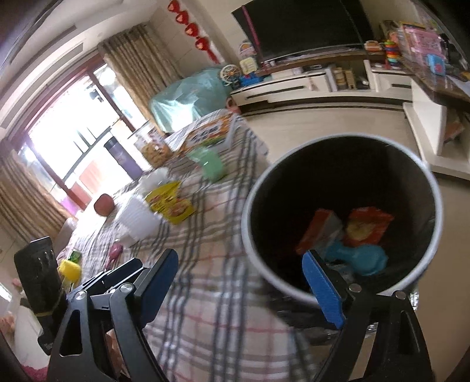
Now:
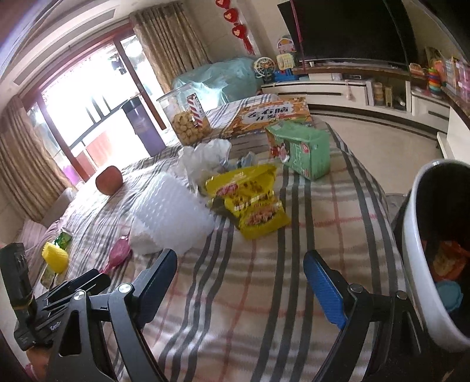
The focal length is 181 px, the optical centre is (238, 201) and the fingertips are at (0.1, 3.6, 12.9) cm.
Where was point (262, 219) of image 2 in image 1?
[179, 211]
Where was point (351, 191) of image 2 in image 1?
[229, 185]
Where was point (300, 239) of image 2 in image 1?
[197, 220]
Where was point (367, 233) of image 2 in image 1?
[226, 210]
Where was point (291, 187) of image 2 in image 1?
[199, 190]
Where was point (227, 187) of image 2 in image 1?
[154, 198]
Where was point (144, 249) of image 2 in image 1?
[128, 242]
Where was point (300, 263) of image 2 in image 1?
[197, 234]
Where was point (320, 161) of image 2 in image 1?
[215, 170]
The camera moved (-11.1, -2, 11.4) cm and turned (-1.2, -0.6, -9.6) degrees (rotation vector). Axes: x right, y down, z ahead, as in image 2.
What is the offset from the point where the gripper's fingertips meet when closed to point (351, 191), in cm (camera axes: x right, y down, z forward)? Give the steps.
In image 1: (229, 185)
Lens distortion: too large to triangulate
Depth ≈ 14.4 cm
Right of the camera ≈ 10.5 cm
Down from the camera ≈ -1.0 cm
Offset = (right, down, depth) − fingertips = (10.5, -1.0, 14.4) − (0.1, 3.6, 12.9) = (10.4, -4.6, 1.5) cm
Between the fingers? no
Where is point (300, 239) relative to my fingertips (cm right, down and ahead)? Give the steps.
In image 1: (197, 220)
Lens distortion: small
With the camera's turn undone = (197, 220) rotated by (1.2, 0.6, 9.6) degrees = (197, 209)
Disparity in x = 197 − 300 = -103 px
Pixels from centre = 197 − 238 = -41 px
Depth = (focal length × move right − pixels from centre × move ahead) ÷ disparity = (181 × (-11.1) − (-41) × 11.4) ÷ (-103) = (-2009.1 − (-467.4)) ÷ (-103) = -1541.7 ÷ (-103) = 15.0 cm
Right of the camera ≈ 5.4 cm
Down from the camera ≈ 3.3 cm
Offset = (right, down, depth) − fingertips = (5.4, 3.3, 15.0) − (0.1, 3.6, 12.9) = (5.3, -0.3, 2.1) cm
Between the fingers? no
